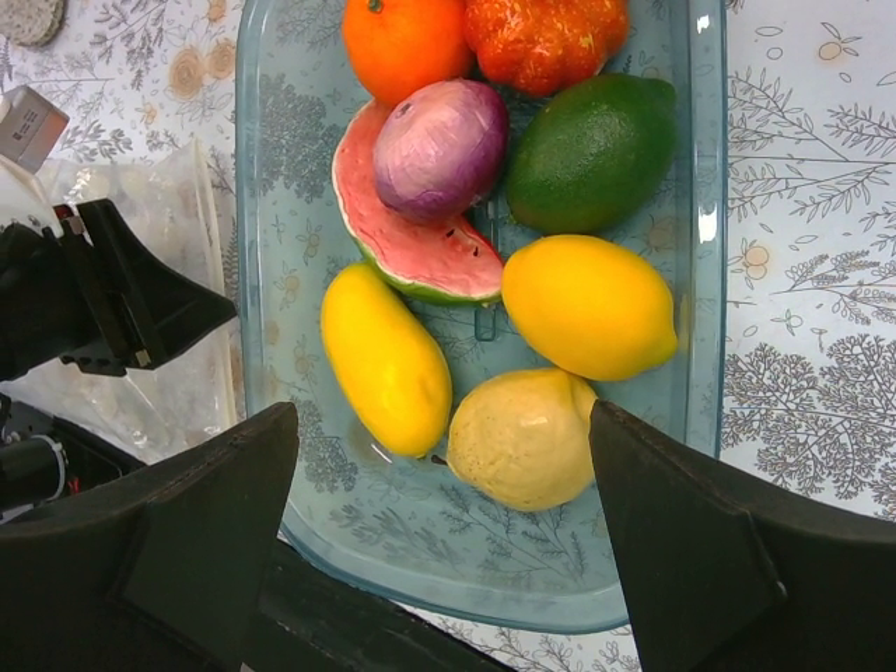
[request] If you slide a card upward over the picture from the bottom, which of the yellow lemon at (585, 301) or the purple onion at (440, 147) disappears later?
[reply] the purple onion
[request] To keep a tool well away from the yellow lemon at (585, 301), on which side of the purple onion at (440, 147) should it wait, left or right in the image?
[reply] left
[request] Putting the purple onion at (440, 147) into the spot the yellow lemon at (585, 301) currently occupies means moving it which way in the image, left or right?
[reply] right
